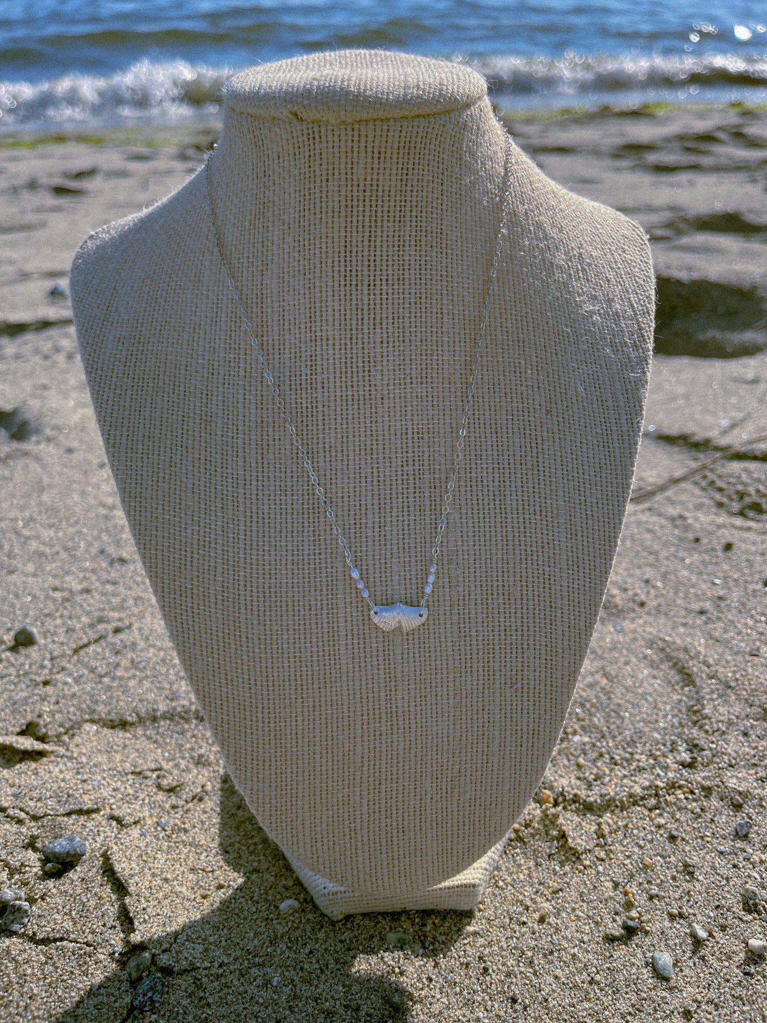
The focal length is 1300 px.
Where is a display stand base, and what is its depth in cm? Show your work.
Location: (386, 903)
Edge pixels: (312, 897), (486, 883)
Size in pixels = sqrt((486 - 312)^2 + (897 - 883)^2) = 175 px
True size: about 6.2 cm
Distance = focal length * true size / size in pixels = 1300 * 6.2 / 175 = 46.1 cm
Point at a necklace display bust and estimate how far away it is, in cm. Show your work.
Location: (378, 443)
Edge pixels: (348, 56), (403, 903)
Size in pixels = sqrt((403 - 348)^2 + (903 - 56)^2) = 849 px
True size: about 27.5 cm
Distance = focal length * true size / size in pixels = 1300 * 27.5 / 849 = 42.1 cm
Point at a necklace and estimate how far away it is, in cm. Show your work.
Location: (380, 612)
Edge pixels: (209, 154), (405, 632)
Size in pixels = sqrt((405 - 209)^2 + (632 - 154)^2) = 517 px
True size: about 16.2 cm
Distance = focal length * true size / size in pixels = 1300 * 16.2 / 517 = 40.7 cm
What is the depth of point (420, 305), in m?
0.43
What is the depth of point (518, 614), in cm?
41.9
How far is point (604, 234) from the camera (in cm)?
47.3
